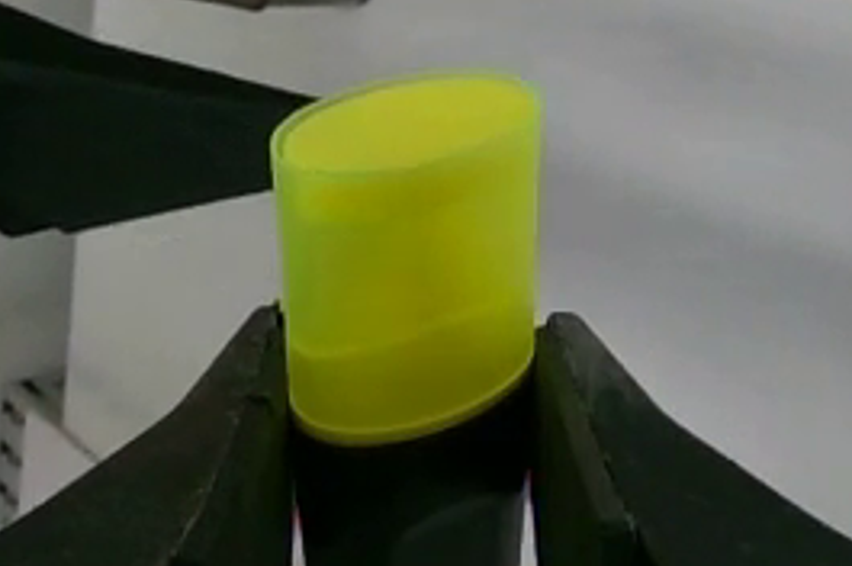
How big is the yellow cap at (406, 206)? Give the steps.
Real span ≈ 3.4 cm
Edge pixels: (406, 82), (406, 438)
Apparent span = 438 - 82 = 356 px
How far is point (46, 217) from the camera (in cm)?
22.0
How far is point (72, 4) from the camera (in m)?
0.806
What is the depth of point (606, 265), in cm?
46.8
